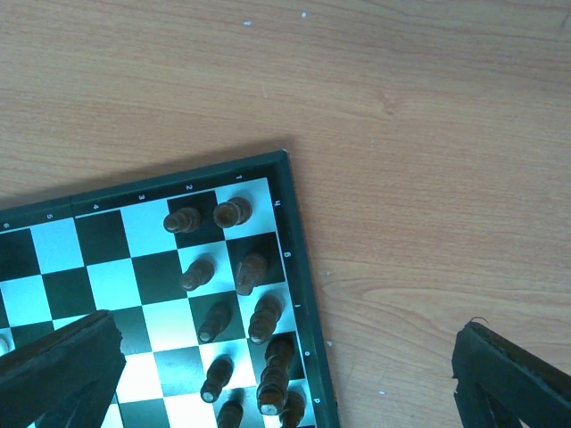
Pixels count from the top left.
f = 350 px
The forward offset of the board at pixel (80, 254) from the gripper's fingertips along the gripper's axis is 4.6 inches.
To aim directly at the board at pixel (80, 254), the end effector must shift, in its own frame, down.
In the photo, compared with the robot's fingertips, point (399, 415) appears lower.
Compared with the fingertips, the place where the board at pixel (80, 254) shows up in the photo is higher.
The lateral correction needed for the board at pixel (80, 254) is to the left.
